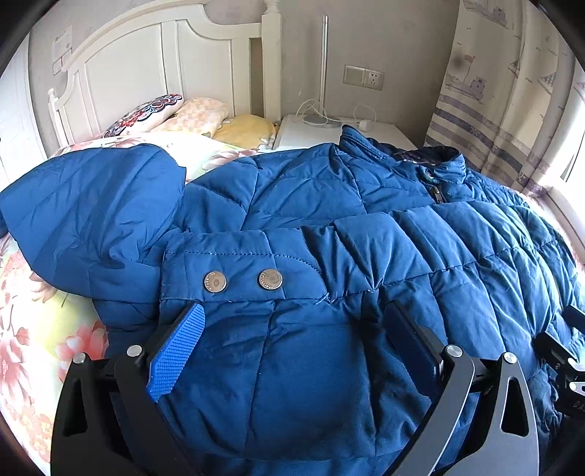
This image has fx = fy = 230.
Q1. Can you tell me which is farther away, the pillows at (169, 111) or point (308, 246)?
A1. The pillows at (169, 111)

Q2. Can you tell me which is farther away, the white nightstand at (384, 132) or point (452, 320)?
A2. The white nightstand at (384, 132)

Q3. Can you tell me which is farther away, point (392, 401) or point (233, 265)?
A3. Point (233, 265)

